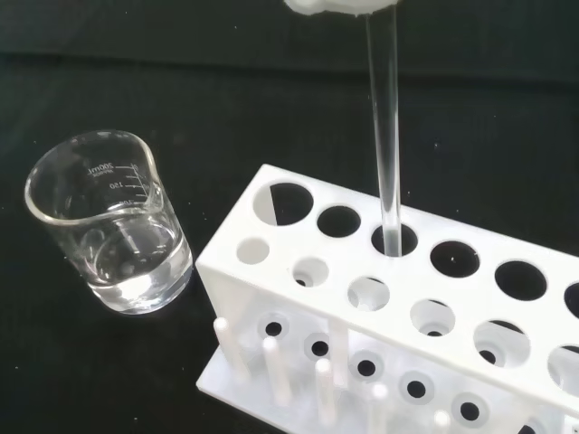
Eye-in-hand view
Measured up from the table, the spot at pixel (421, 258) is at 9.0 centimetres.
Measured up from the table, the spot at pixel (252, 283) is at 9.0 centimetres.
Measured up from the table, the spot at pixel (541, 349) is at 9.0 centimetres.
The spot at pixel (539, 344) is 9.0 centimetres above the table.
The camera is 30.5 centimetres above the table.
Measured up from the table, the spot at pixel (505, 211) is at 0.0 centimetres.
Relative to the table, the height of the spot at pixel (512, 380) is 8.9 centimetres.
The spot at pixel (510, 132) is 0.0 centimetres above the table.
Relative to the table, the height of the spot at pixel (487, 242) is 9.0 centimetres.
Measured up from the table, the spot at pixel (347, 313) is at 9.0 centimetres.
